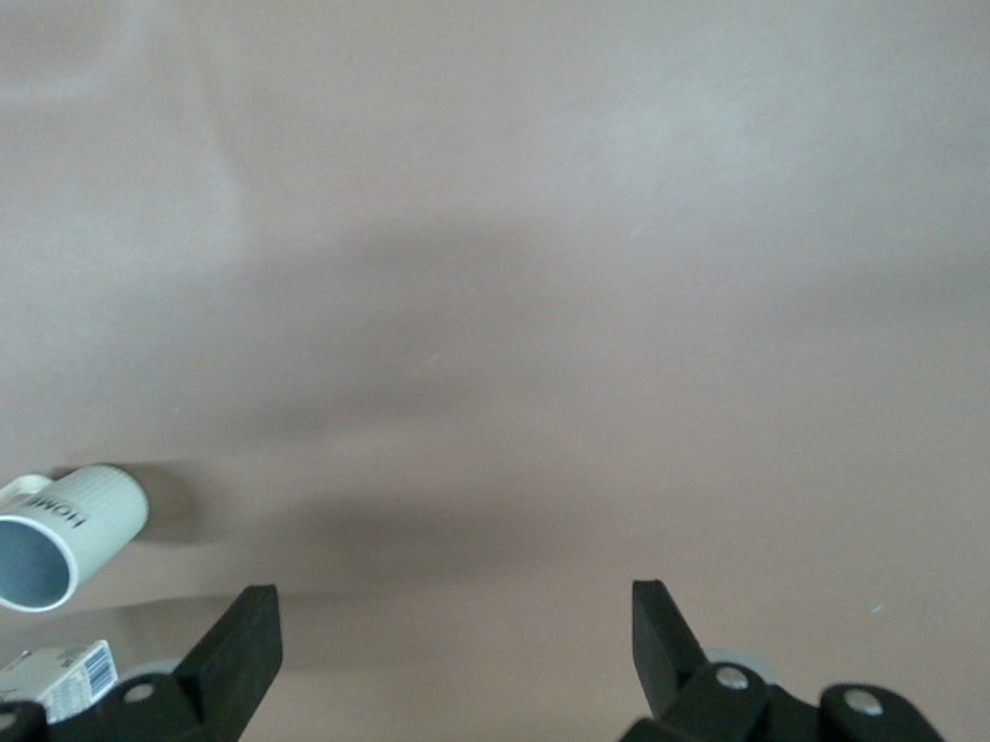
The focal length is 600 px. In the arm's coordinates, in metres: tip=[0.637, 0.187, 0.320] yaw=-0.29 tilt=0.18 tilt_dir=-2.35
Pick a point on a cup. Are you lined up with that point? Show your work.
Cup: pixel (64, 526)
Spot straight below the gripper: (515, 336)
Error right in the image ≈ -0.333 m
Error up in the image ≈ -0.125 m
Image right, in the arm's axes = (cos(yaw), sin(yaw)) = (cos(-0.29), sin(-0.29)) = (0.958, -0.286)
Image up, in the arm's axes = (-sin(yaw), cos(yaw)) = (0.286, 0.958)
Move = error right × image right + error up × image up = -0.333 × (0.958, -0.286) + (-0.125) × (0.286, 0.958) = (-0.355, -0.025) m
New position = tip + move = (0.637, 0.187) + (-0.355, -0.025) = (0.282, 0.162) m
Distance to move = √((-0.355)² + (-0.025)²) = 0.356 m
Lined up (within 0.02 m)? 0.356 ≥ 0.02, so no
